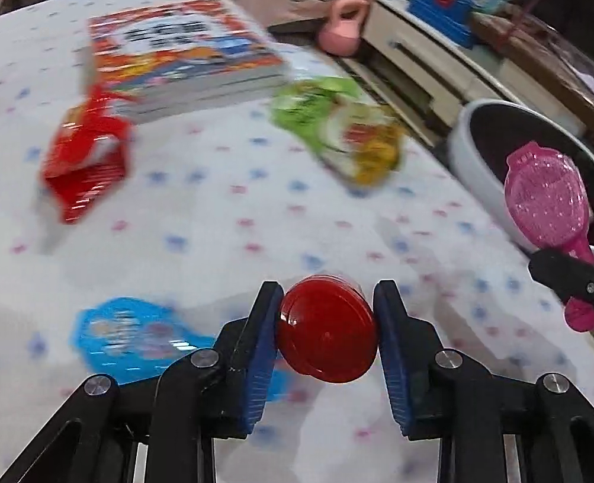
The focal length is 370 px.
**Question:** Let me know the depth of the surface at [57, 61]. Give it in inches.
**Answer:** about 11.5in

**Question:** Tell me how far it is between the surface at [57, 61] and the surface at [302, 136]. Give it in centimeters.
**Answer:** about 28.1cm

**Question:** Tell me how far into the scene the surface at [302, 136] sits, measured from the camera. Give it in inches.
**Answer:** about 10.9in

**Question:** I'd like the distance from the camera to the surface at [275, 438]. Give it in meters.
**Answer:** about 0.154m

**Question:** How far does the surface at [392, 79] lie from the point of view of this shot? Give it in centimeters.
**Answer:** about 132.1cm

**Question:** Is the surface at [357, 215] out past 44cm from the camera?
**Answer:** no

